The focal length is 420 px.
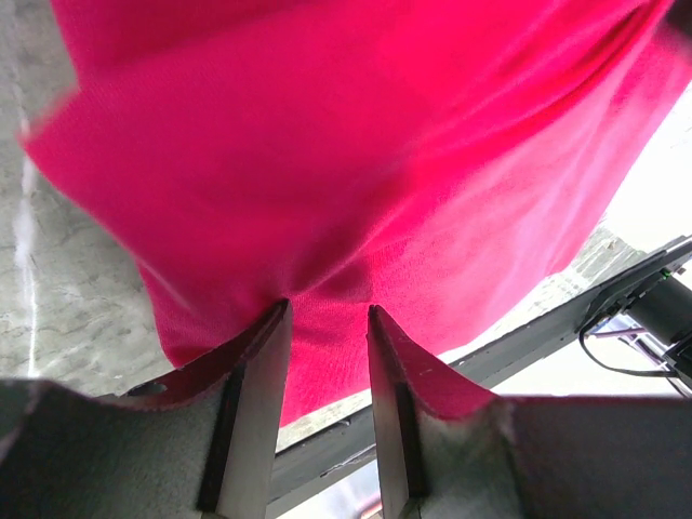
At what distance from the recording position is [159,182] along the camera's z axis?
0.302 ft

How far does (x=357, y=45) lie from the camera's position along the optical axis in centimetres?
9.2

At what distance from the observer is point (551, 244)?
0.218 metres

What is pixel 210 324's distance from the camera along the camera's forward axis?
12.7 cm

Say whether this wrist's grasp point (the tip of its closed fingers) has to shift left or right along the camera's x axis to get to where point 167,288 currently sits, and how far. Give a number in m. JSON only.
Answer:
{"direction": "left", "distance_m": 0.041}

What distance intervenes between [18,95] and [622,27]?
162 millimetres

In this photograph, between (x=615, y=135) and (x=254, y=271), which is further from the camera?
(x=615, y=135)

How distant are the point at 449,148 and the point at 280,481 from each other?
0.837 feet

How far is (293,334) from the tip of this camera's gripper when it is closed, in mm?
15

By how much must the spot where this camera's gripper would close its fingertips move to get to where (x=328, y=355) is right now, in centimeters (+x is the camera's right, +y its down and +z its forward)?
(-0.1, 2.0, 2.2)

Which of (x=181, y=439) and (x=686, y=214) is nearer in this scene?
(x=181, y=439)

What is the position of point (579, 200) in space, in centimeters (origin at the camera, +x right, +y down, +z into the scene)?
(11.0, -2.9, 19.7)

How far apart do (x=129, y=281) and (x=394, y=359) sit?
0.071 m

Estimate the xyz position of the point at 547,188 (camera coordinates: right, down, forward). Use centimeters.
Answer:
(8.3, -3.0, 17.1)

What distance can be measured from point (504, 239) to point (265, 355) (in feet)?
0.399

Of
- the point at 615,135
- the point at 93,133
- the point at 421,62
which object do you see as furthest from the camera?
the point at 615,135

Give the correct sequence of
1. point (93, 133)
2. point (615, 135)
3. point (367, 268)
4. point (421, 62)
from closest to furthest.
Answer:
point (93, 133) → point (421, 62) → point (367, 268) → point (615, 135)

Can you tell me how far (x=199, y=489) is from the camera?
6.7 centimetres

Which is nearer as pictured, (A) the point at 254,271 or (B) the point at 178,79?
(B) the point at 178,79

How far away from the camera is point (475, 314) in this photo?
0.726 feet

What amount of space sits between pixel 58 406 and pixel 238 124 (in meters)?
0.070

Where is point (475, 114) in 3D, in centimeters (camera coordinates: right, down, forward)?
(3.9, -4.4, 12.6)

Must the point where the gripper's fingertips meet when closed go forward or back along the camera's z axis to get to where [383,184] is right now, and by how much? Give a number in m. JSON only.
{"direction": "back", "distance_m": 0.025}

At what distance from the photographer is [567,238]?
0.220m

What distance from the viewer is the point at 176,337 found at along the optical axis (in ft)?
0.417

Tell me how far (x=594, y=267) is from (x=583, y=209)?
17.1 centimetres

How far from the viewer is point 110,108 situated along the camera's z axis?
7.8cm
